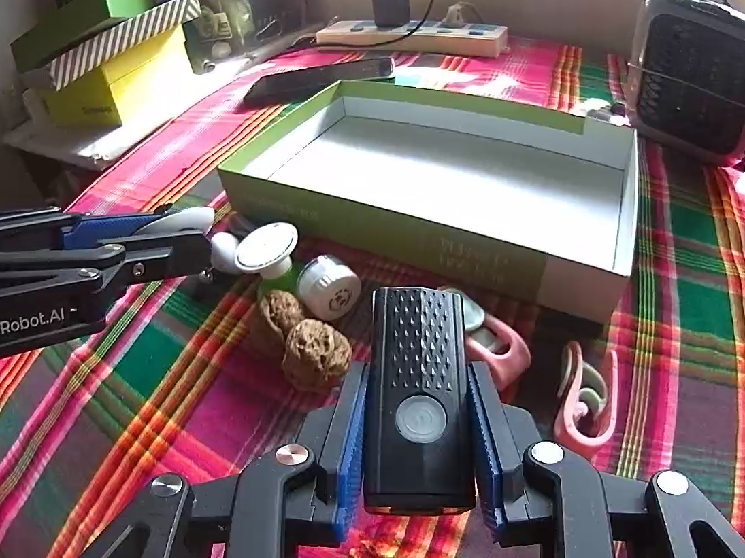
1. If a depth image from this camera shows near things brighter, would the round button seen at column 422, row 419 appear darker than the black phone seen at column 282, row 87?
no
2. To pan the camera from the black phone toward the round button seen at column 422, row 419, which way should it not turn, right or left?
left
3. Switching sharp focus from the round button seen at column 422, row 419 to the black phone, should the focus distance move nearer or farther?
farther
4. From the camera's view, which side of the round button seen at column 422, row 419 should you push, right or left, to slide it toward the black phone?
right
